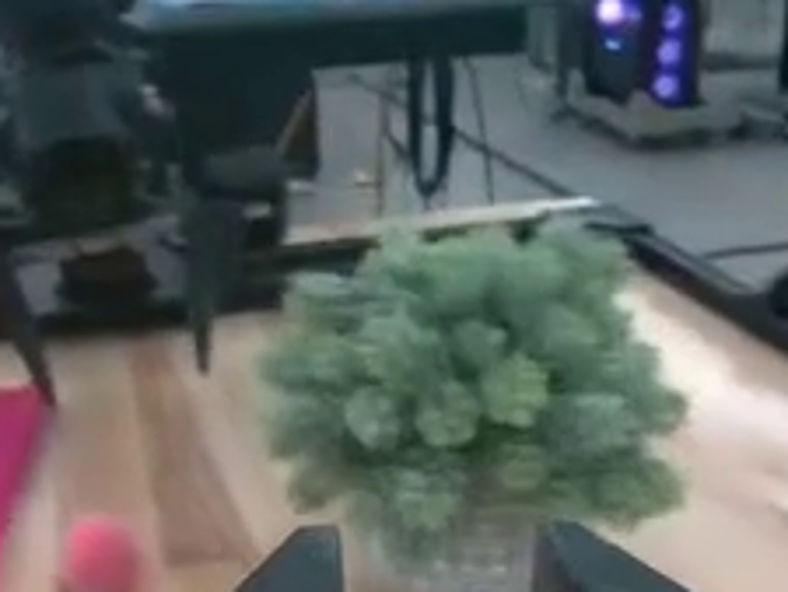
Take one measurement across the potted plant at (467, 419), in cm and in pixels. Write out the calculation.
True size ≈ 13.5 cm
Opposite edges: (290, 493), (649, 344)
Size in the image = sqrt((649 - 290)^2 + (493 - 344)^2) = 389 px
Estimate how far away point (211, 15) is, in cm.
108.5
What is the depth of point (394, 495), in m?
0.356
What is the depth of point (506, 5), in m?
1.199
